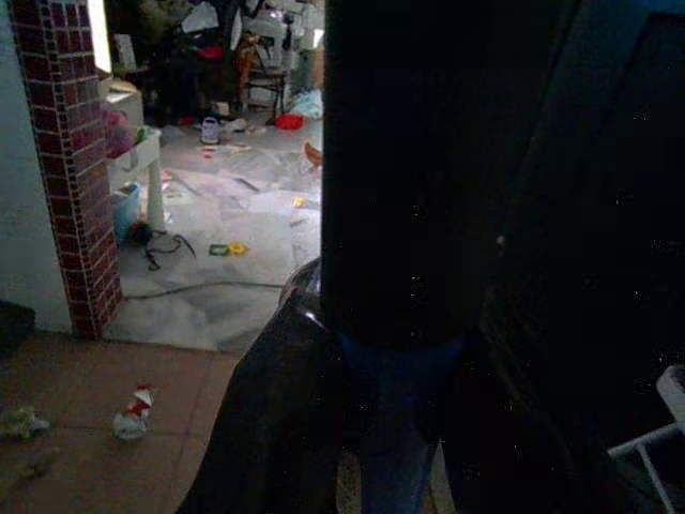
Does the surface at (293, 322) lie beyond 85 mm of the camera? Return JSON. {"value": false}
Does the surface at (599, 150) lie beyond 500 mm of the camera? Return JSON. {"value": true}
Does the surface at (374, 492) lie beyond 100 mm of the camera? Return JSON. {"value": false}
Does the surface at (84, 129) lie beyond 3000 mm of the camera? Return JSON. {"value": false}
Does the surface at (69, 416) lie beyond 700 mm of the camera? Return JSON. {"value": true}
Does the surface at (107, 483) lie beyond 400 mm of the camera? Return JSON. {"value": true}
